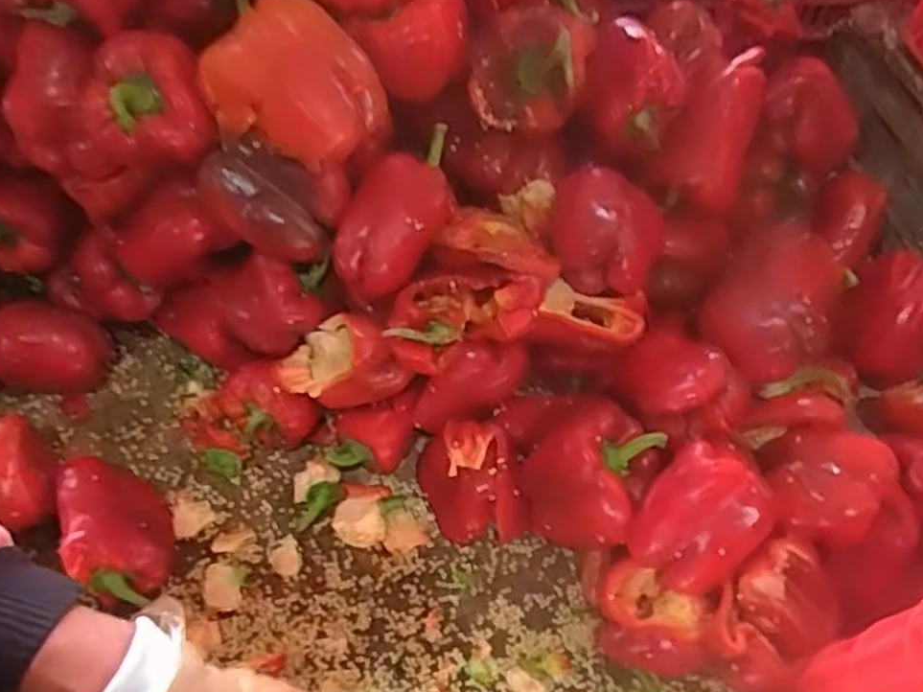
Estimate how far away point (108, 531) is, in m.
0.60
